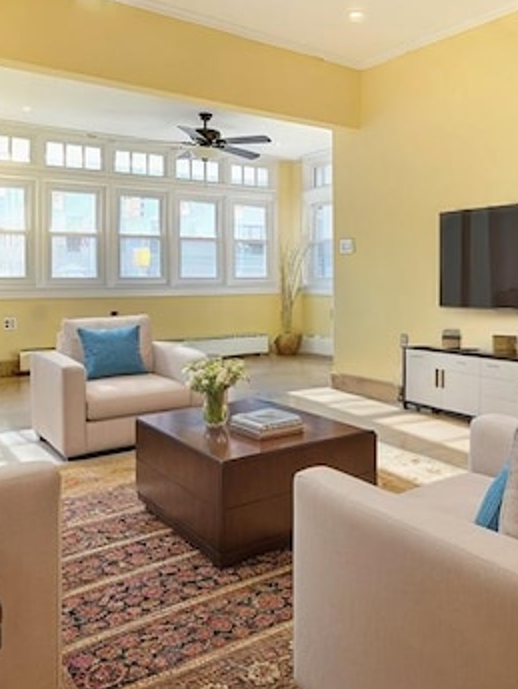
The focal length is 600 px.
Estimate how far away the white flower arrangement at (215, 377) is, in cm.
290.0
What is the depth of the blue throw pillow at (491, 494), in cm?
143.1
